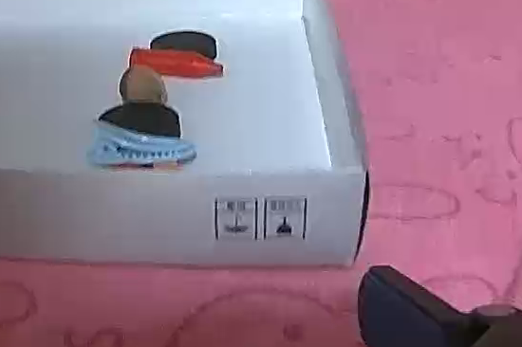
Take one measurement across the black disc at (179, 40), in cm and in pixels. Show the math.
Physical size ≈ 3.2 cm
Edge pixels: (157, 36), (217, 48)
Apparent size = √((217 - 157)² + (48 - 36)²) = 61 px
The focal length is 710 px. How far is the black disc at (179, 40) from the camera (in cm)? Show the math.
Distance = focal length · physical size / apparent size = 710 · 3.2 / 61 = 37.2 cm
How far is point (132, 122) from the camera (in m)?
0.281
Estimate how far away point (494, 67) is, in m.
0.344
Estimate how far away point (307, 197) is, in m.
0.198
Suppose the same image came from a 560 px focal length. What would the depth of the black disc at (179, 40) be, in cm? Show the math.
Distance = focal length · physical size / apparent size = 560 · 3.2 / 61 = 29.4 cm
